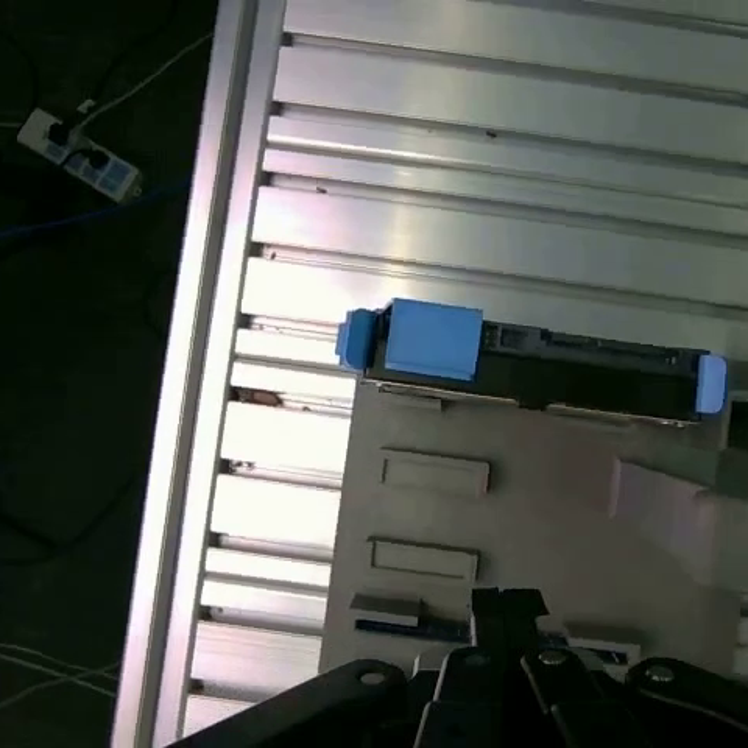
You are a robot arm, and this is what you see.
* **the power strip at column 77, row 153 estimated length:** 24 cm
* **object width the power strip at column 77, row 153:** 7 cm
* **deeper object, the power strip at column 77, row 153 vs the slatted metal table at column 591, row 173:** The power strip
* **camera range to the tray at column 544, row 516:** 32 cm
